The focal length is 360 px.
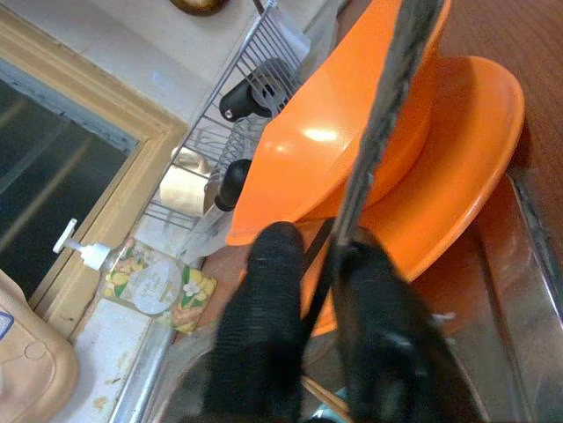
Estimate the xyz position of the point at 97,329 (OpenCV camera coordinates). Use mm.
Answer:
(-252, 157, 475)

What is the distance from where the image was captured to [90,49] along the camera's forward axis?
2.282 feet

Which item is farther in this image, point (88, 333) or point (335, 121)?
point (88, 333)

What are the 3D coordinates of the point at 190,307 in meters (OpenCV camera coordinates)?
(-0.114, 0.115, 0.430)

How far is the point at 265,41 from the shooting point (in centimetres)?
55.1

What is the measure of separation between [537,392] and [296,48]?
577 millimetres

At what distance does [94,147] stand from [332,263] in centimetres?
73.0

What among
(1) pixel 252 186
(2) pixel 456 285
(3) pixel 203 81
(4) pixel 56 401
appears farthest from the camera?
(3) pixel 203 81

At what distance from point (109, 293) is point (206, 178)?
0.204m

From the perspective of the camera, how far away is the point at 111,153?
702mm

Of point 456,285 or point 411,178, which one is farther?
point 411,178

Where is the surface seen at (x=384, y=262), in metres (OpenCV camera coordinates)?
(0.021, 0.011, 0.076)

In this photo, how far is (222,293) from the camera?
42.2 cm

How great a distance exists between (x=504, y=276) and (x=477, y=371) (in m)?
0.038

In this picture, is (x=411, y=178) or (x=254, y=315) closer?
(x=254, y=315)

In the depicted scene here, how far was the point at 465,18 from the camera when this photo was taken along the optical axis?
0.898 ft

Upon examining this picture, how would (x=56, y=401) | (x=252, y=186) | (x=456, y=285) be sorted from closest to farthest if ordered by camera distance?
1. (x=456, y=285)
2. (x=252, y=186)
3. (x=56, y=401)

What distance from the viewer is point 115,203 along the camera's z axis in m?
0.601

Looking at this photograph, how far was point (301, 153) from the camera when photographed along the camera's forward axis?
31.3cm

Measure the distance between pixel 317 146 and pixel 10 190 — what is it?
549 millimetres

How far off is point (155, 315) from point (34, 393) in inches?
6.02

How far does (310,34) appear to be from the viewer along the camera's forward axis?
2.252ft

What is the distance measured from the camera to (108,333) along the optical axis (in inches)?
18.88
